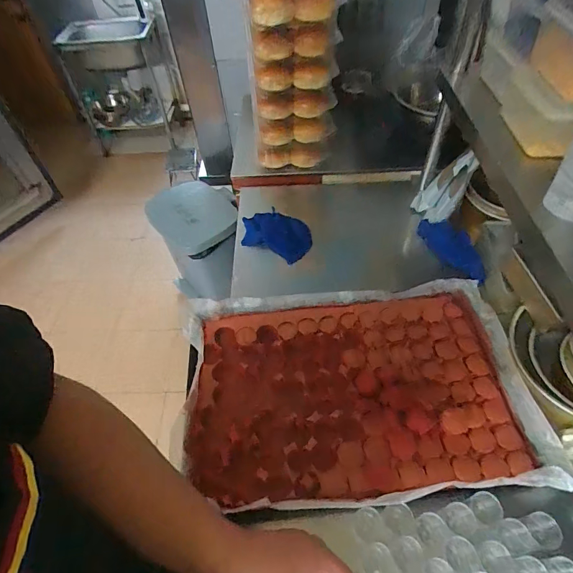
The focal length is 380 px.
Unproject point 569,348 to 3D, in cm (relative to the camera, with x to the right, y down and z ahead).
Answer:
(50.6, 11.1, 68.3)

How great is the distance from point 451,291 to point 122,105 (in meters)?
2.482

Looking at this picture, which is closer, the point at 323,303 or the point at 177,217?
the point at 323,303

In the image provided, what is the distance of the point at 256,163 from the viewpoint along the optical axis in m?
1.100

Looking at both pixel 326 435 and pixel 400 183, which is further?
pixel 400 183

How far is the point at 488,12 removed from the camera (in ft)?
2.456

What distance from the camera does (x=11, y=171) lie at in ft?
6.138

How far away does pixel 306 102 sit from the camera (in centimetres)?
99.0

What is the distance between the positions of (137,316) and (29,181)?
0.913 meters

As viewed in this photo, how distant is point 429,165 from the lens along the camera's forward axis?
3.430ft

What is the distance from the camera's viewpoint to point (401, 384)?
2.319ft

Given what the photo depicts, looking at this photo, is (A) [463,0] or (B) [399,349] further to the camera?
(A) [463,0]

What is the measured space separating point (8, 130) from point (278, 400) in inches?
70.78

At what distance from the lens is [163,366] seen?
62.65 inches

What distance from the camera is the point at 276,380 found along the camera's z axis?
72.7cm

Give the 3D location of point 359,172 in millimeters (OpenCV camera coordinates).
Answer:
(215, -335, 1123)

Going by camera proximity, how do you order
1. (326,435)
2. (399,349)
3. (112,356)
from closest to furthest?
(326,435)
(399,349)
(112,356)

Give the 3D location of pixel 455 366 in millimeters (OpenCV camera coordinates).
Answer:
(321, 152, 727)

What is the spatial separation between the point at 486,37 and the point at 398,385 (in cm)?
72.8

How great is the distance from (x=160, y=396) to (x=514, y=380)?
125.3cm

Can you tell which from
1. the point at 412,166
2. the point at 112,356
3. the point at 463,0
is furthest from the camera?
the point at 112,356

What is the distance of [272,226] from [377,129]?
0.408m

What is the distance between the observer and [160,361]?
161.2 cm
